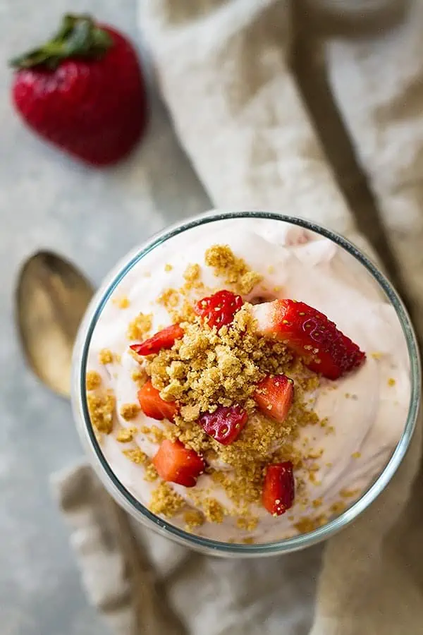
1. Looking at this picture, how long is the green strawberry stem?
About 29 mm
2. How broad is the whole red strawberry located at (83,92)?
About 37 mm
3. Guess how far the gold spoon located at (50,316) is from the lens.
About 339 mm
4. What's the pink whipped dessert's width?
About 77 mm
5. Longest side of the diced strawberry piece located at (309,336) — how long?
About 27 mm
